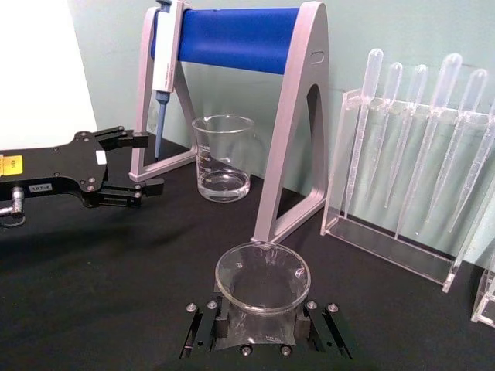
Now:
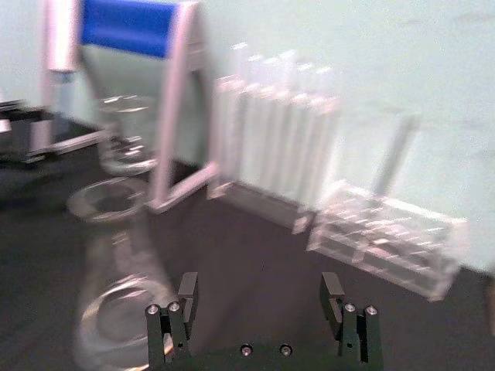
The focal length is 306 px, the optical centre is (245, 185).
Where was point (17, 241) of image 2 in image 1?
[115, 282]
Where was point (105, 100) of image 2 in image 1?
[199, 120]
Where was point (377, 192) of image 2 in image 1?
out of view
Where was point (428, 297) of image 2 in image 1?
out of view
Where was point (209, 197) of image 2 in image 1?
[319, 234]
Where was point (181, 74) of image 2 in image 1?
[302, 90]
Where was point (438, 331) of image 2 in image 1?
out of view
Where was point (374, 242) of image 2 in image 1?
out of view
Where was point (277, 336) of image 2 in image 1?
out of view
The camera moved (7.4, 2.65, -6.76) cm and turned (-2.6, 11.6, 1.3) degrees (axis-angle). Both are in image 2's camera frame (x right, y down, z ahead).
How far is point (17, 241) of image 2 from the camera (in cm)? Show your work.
In image 1: (115, 282)
Lens distortion: small
Corrected for the turn = (115, 282) rotated by (2.6, -11.6, -1.3) degrees = (39, 281)
Disparity in y = 281 − 241 = 40 px
Pixels from centre = 281 − 185 = 96 px
Depth = (focal length × move down − pixels from centre × move ahead) ÷ disparity = (306 × 2.65 − 96 × (-6.76)) ÷ 40 = (810.9 − (-648.96)) ÷ 40 = 1459.86 ÷ 40 = 36.5 cm
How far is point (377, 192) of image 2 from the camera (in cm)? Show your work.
In image 1: out of view, so can't triangulate
Depth by eye ≈ 42.6 cm
